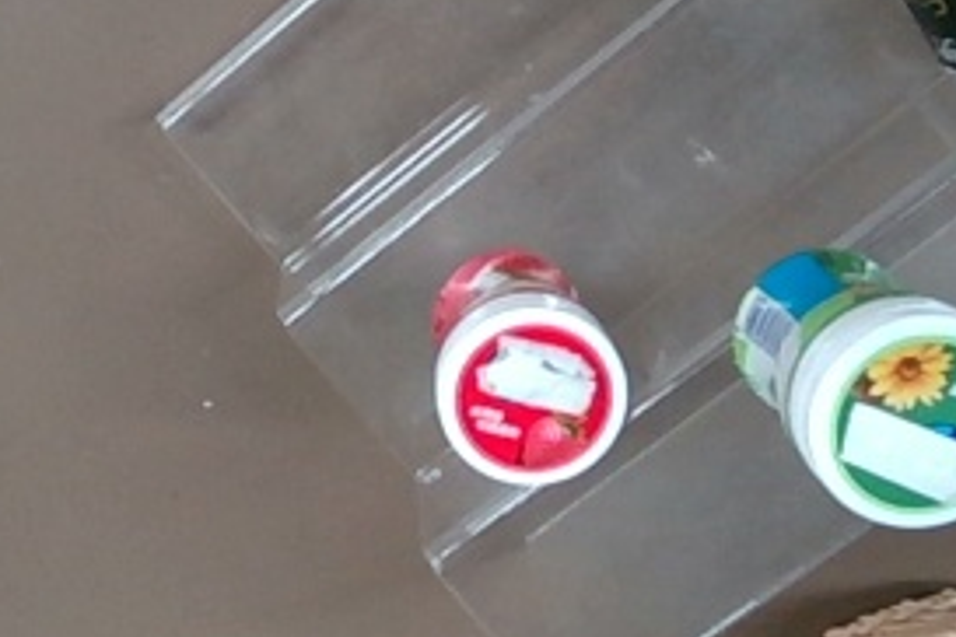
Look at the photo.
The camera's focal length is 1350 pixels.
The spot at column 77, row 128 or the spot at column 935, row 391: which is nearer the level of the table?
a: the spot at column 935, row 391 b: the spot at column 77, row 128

b

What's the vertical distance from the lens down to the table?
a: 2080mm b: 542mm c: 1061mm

b

